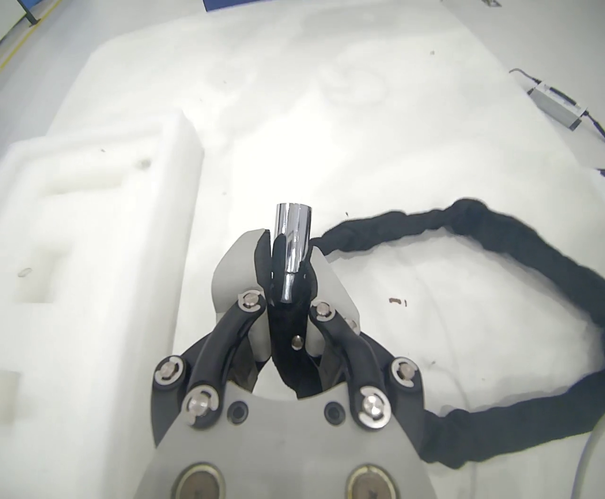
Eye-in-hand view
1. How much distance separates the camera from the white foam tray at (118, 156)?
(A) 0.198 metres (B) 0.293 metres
A
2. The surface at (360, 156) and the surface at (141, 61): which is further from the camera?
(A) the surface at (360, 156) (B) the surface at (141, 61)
B
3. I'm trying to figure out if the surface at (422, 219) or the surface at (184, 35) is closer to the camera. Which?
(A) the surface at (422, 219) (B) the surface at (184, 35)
A
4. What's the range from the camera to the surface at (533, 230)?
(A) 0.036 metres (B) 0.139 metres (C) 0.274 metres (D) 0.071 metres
B
